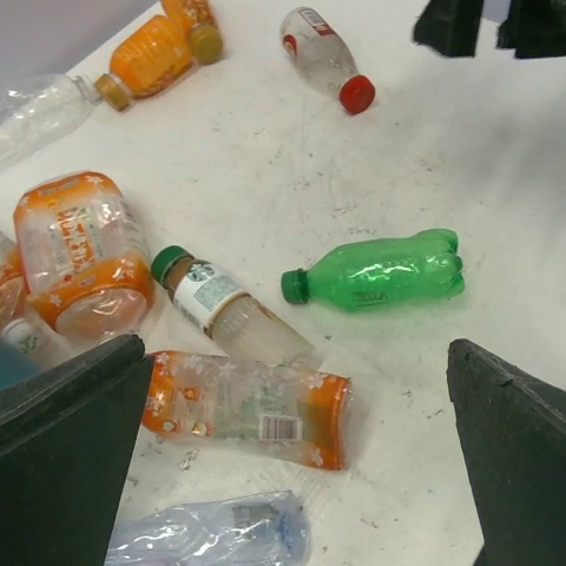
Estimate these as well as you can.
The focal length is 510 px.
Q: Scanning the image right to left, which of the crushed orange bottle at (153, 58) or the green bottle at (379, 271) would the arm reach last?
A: the crushed orange bottle
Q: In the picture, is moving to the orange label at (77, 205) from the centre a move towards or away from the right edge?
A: away from
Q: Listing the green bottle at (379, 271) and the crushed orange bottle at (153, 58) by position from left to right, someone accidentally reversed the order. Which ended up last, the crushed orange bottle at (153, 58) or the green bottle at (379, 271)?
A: the crushed orange bottle
